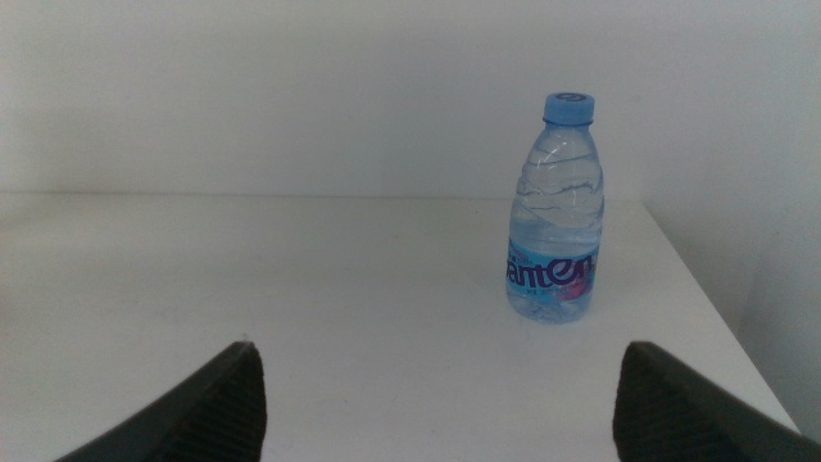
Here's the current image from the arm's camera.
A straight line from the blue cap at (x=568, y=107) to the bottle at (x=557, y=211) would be seven centimetres long.
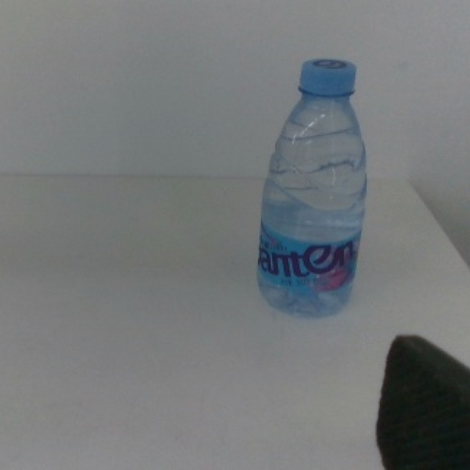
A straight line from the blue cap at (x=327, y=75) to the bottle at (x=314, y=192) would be seven centimetres long.
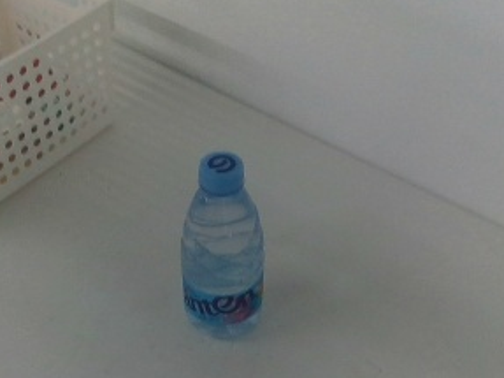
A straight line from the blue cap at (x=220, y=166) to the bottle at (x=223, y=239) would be six centimetres long.
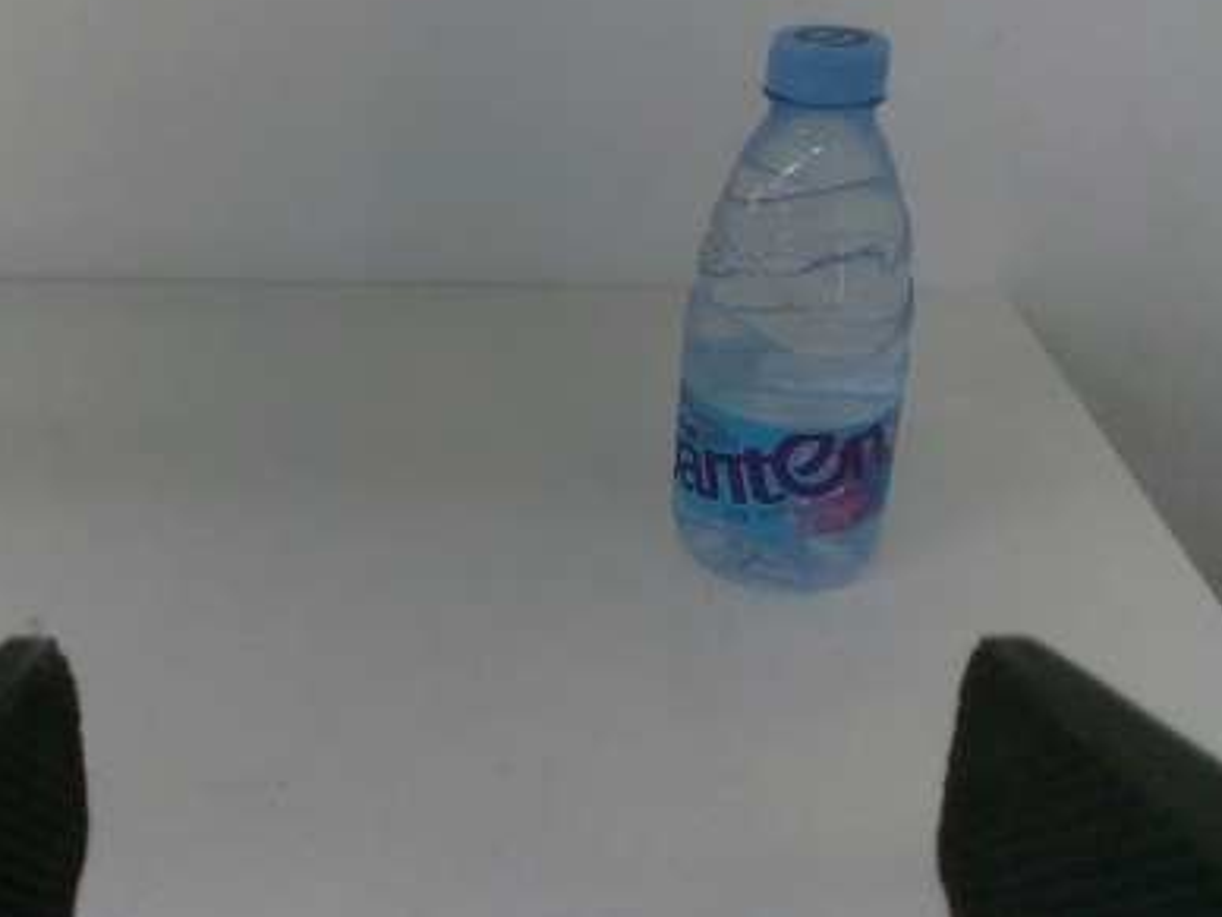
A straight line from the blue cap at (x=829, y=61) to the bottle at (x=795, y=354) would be eight centimetres long.
